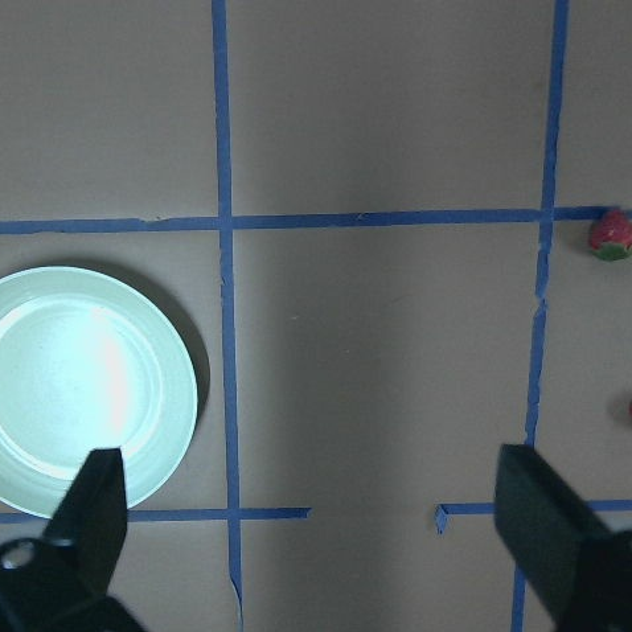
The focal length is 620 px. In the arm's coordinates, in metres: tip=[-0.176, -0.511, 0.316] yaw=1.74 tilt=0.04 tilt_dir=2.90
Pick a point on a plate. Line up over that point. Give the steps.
Plate: at (61, 364)
Going straight down, the gripper lands at: (282, 296)
Error right in the image: about -0.171 m
Error up in the image: about -0.051 m
Image right, in the arm's axes = (cos(yaw), sin(yaw)) = (cos(1.74), sin(1.74)) = (-0.168, 0.986)
Image up, in the arm's axes = (-sin(yaw), cos(yaw)) = (-0.986, -0.168)
Move = error right * image right + error up * image up = -0.171 * (-0.168, 0.986) + (-0.051) * (-0.986, -0.168) = (0.079, -0.160) m
Target = tip + move = (-0.176, -0.511) + (0.079, -0.160) = (-0.097, -0.671) m
Distance to move = sqrt(0.079^2 + (-0.160)^2) = 0.178 m
Lined up before moving (within 0.02 m)? 0.178 >= 0.02, so no
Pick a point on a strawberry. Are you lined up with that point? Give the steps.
Strawberry: at (614, 237)
Going straight down, the gripper lands at: (282, 296)
Error right in the image: about 0.231 m
Error up in the image: about 0.043 m
Image right, in the arm's axes = (cos(yaw), sin(yaw)) = (cos(1.74), sin(1.74)) = (-0.168, 0.986)
Image up, in the arm's axes = (-sin(yaw), cos(yaw)) = (-0.986, -0.168)
Move = error right * image right + error up * image up = 0.231 * (-0.168, 0.986) + 0.043 * (-0.986, -0.168) = (-0.081, 0.221) m
Target = tip + move = (-0.176, -0.511) + (-0.081, 0.221) = (-0.257, -0.290) m
Distance to move = sqrt((-0.081)^2 + 0.221^2) = 0.235 m
Lined up (within 0.02 m)? 0.235 >= 0.02, so no
